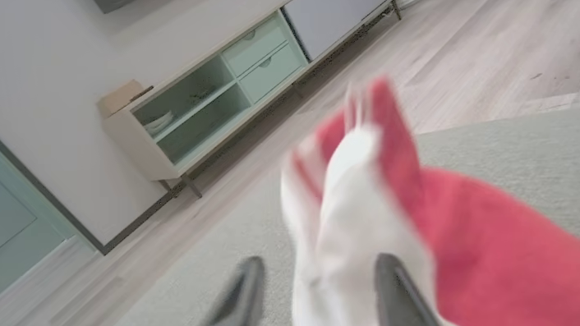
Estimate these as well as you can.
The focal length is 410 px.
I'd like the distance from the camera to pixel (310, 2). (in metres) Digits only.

2.40

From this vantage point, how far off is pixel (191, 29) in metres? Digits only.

2.35

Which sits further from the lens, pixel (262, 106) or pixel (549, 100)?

pixel (262, 106)

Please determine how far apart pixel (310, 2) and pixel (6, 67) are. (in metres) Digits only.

1.50

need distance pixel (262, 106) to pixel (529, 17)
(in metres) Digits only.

1.24

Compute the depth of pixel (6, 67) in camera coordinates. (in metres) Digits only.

1.85

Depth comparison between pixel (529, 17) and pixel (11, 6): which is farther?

pixel (11, 6)

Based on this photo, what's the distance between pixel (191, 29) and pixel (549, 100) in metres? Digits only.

1.85

